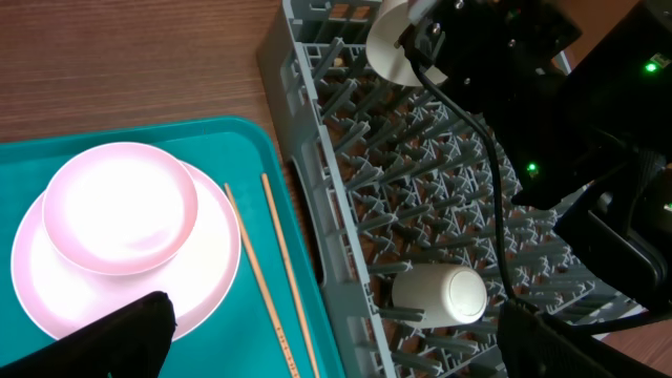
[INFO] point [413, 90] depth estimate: 49 centimeters
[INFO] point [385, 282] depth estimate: 43 centimeters
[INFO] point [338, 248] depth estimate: 36 centimeters
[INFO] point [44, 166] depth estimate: 32 centimeters
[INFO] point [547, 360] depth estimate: 7 centimeters
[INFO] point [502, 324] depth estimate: 9 centimeters
